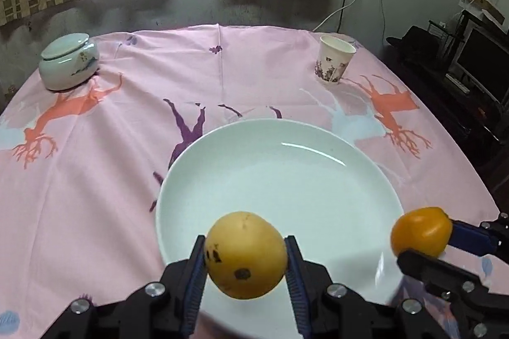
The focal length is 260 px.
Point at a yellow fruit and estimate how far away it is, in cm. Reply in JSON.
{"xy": [246, 255], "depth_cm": 9.6}
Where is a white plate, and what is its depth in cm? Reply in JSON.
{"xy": [287, 179], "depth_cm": 29.4}
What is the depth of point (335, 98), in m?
0.42
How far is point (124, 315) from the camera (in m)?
0.06
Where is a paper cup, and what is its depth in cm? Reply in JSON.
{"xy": [335, 59], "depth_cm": 40.9}
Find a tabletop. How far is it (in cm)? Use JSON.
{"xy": [78, 170], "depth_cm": 27.6}
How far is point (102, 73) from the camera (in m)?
0.43
